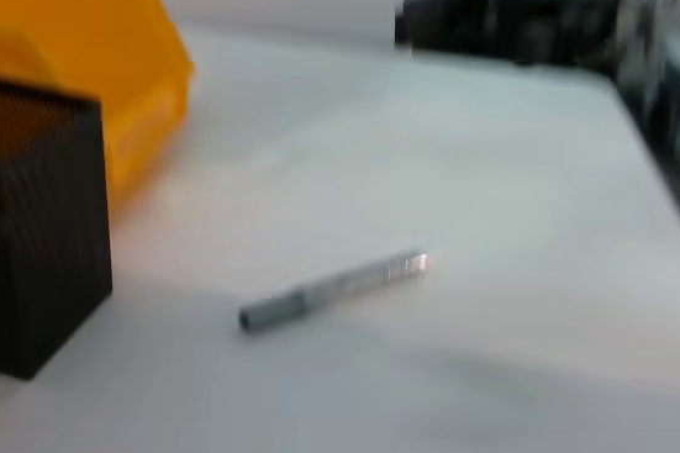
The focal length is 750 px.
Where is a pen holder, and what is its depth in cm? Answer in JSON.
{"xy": [9, 225], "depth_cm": 28.5}
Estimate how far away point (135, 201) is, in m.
0.483
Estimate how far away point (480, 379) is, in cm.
36.2
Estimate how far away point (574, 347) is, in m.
0.391
